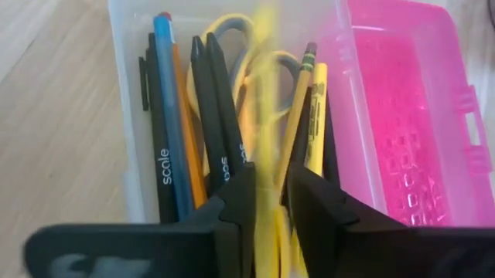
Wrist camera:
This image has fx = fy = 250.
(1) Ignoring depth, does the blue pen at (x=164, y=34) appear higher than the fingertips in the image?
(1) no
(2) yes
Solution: (2) yes
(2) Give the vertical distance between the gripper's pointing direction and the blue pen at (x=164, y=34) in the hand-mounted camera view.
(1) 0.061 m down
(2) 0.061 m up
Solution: (2) 0.061 m up
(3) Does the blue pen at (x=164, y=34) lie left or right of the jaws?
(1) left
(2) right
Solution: (1) left
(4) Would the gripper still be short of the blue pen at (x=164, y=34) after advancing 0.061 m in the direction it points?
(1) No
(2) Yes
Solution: (1) No
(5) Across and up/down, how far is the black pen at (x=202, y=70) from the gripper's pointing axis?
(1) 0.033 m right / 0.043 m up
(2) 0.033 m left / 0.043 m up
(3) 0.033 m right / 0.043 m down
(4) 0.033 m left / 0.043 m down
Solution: (2) 0.033 m left / 0.043 m up
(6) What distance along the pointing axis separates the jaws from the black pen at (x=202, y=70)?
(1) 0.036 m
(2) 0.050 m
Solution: (1) 0.036 m
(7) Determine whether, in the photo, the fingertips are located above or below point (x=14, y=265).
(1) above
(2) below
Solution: (1) above
